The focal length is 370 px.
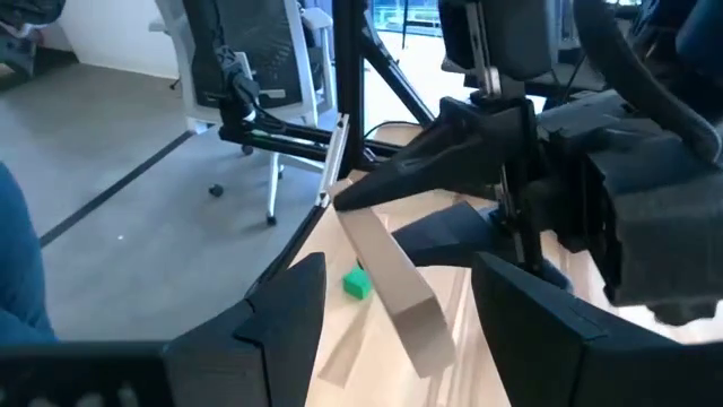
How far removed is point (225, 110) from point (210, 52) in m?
0.102

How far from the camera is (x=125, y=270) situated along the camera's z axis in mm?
1493

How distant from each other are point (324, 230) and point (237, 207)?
53.08 inches

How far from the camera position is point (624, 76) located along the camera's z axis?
0.128 metres

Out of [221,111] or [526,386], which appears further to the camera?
[221,111]

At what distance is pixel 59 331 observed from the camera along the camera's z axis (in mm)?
1289

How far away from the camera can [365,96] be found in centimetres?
57.3

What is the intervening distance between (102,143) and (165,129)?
1.186ft

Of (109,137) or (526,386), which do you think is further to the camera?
(109,137)

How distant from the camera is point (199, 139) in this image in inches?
87.98

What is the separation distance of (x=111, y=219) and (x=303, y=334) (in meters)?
2.033

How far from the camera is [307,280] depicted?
85 millimetres

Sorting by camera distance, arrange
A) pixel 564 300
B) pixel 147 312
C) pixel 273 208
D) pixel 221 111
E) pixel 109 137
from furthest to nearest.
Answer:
pixel 109 137
pixel 273 208
pixel 147 312
pixel 221 111
pixel 564 300

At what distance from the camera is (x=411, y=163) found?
0.168m

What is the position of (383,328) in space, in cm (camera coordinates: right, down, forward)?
(1.8, 14.7, 43.3)

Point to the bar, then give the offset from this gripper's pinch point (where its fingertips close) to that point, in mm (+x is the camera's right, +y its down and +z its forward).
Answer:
[412,311], offset (4, 17, 11)

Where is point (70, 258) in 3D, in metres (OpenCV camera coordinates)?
(-1.273, 0.230, 1.545)

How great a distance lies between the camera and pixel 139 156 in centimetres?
210.5
